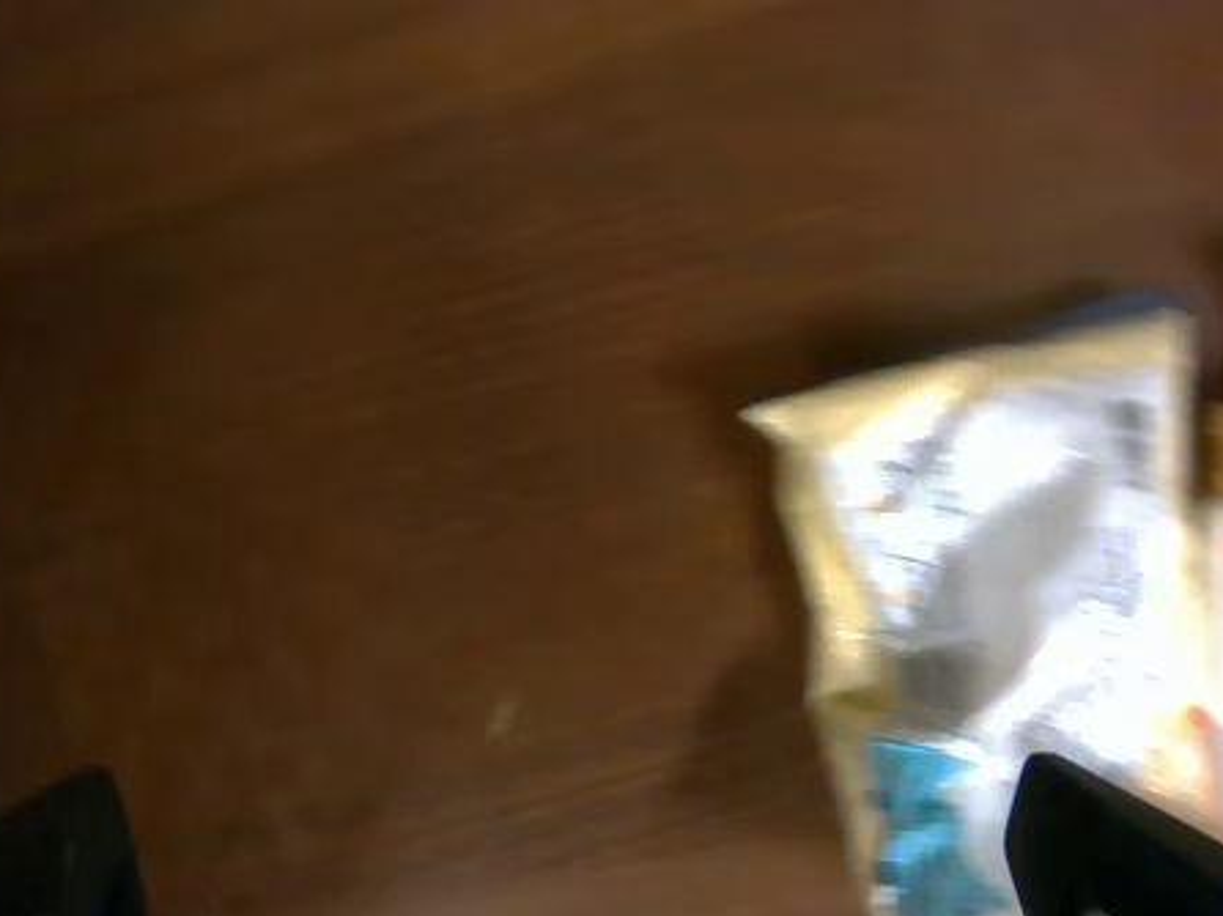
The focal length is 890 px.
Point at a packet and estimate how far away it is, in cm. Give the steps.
Pixel: (985, 467)
Opposite edges: (809, 691), (1191, 603)
Size in pixels = √((1191 - 809)² + (691 - 603)²) = 392 px
Physical size ≈ 11.6 cm
Distance = focal length · physical size / size in pixels = 890 · 11.6 / 392 = 26.3 cm
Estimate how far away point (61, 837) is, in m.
0.082
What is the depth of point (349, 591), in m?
0.330
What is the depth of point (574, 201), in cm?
32.2
